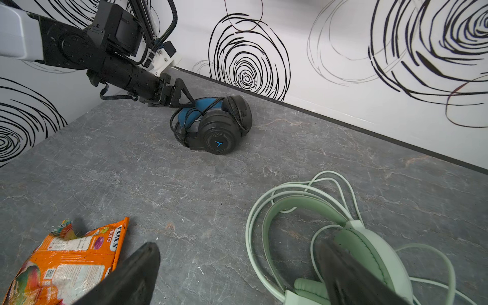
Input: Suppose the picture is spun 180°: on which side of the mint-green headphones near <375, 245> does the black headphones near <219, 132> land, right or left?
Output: Right.
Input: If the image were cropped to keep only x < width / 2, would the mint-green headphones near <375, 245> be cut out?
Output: Yes.
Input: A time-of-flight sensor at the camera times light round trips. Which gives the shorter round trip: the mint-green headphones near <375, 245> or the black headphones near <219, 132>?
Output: The mint-green headphones.
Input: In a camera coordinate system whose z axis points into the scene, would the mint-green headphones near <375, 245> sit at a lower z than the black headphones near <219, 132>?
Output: Yes.
